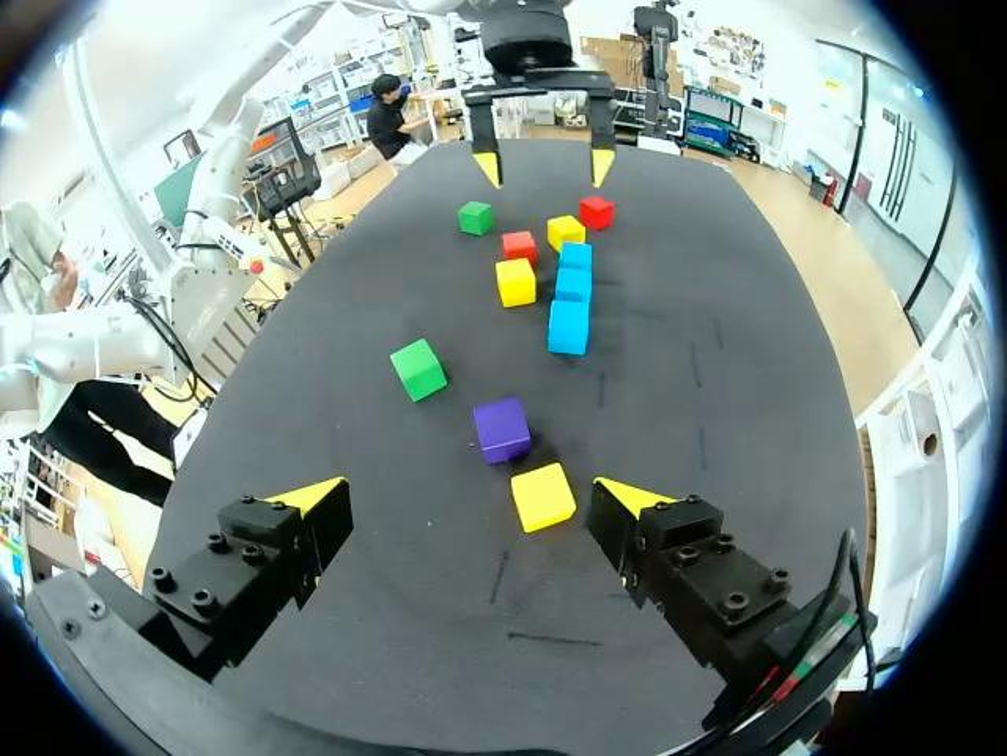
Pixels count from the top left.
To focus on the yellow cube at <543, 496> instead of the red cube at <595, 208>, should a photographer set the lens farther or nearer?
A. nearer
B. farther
A
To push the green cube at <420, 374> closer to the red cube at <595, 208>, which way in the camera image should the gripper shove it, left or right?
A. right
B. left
A
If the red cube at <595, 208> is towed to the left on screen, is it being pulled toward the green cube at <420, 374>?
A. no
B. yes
B
